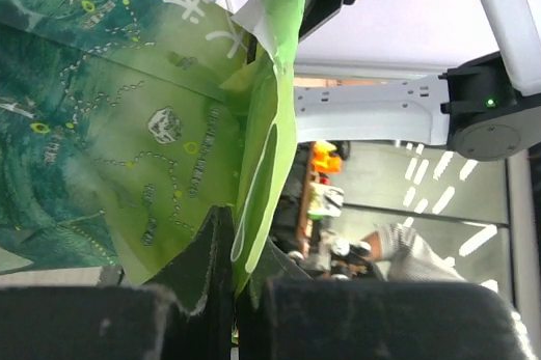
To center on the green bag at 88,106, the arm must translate left.
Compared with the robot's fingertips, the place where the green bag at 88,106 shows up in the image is higher.
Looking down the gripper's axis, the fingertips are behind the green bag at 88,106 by 20 millimetres.
